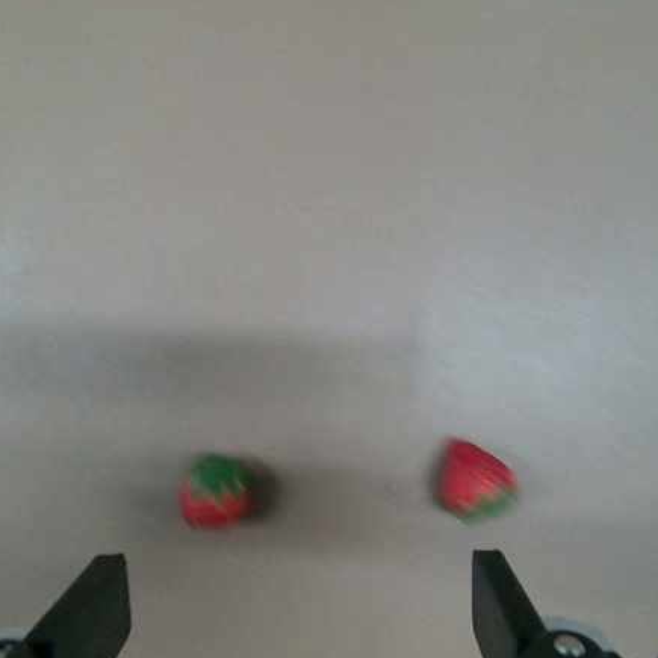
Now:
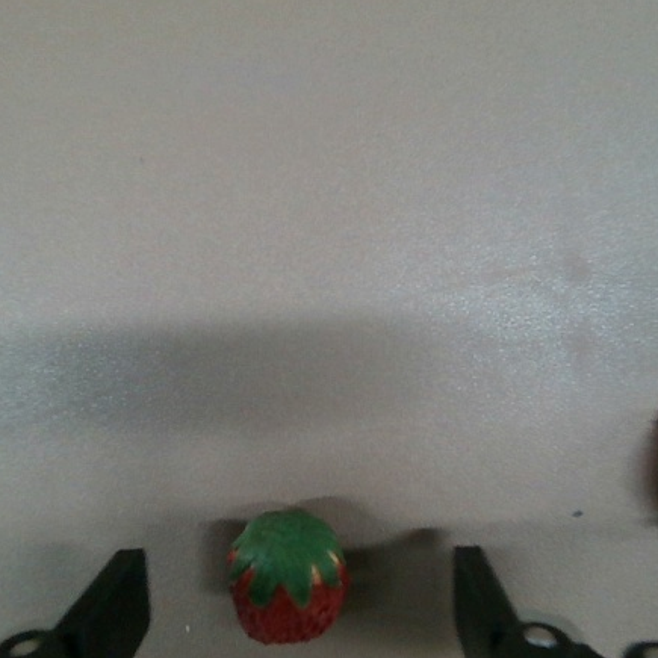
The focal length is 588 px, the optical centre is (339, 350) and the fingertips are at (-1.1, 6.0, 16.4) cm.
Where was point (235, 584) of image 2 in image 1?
[185, 490]
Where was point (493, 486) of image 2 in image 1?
[344, 463]
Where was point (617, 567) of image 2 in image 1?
[403, 523]
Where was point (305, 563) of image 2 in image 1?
[224, 485]
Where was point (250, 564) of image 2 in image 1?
[195, 481]
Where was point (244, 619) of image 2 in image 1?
[184, 513]
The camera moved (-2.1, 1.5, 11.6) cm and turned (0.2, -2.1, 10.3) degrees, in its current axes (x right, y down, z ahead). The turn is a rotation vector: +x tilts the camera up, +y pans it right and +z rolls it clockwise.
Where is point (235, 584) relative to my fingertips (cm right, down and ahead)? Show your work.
Same point in image 1: (185, 490)
Lens distortion: small
Corrected for the turn = (185, 490) rotated by (-0.2, 2.1, -10.3) degrees = (235, 514)
Parallax in y = 514 - 584 = -70 px
Pixels from centre = 514 - 350 = 164 px
Depth = (focal length * move down - pixels from centre * move ahead) / parallax = (588 * 1.5 - 164 * 11.6) / (-70) = (882 - 1902.4) / (-70) = -1020.4 / (-70) = 14.6 cm
Right of the camera = (x - centre x) * depth / focal length = (235 - 339) * 14.6 / 588 = -2.6 cm
Down from the camera = (y - centre y) * depth / focal length = (584 - 350) * 14.6 / 588 = 5.8 cm
From the fingertips = (right, down, depth) - fingertips = (-2.6, 5.8, 14.6) - (-1.1, 6.0, 16.4) = (-1.5, -0.2, -1.8) cm
Between the fingers? yes
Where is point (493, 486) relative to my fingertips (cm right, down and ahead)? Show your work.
Same point in image 1: (344, 463)
Lens distortion: small
Corrected for the turn = (344, 463) rotated by (-0.2, 2.1, -10.3) degrees = (386, 461)
Parallax in x = 386 - 493 = -107 px
Pixels from centre = 386 - 339 = 47 px
Depth = (focal length * move right - pixels from centre * move ahead) / parallax = (588 * (-2.1) - 47 * 11.6) / (-107) = (-1234.8 - 545.2) / (-107) = -1780 / (-107) = 16.6 cm
Right of the camera = (x - centre x) * depth / focal length = (493 - 339) * 16.6 / 588 = 4.3 cm
Down from the camera = (y - centre y) * depth / focal length = (486 - 350) * 16.6 / 588 = 3.8 cm
From the fingertips = (right, down, depth) - fingertips = (4.3, 3.8, 16.6) - (-1.1, 6.0, 16.4) = (5.4, -2.2, 0.2) cm
Between the fingers? no
